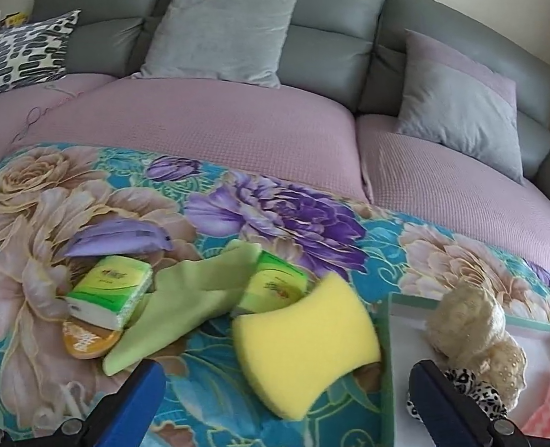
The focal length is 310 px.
Does the photo show a floral blanket?
Yep

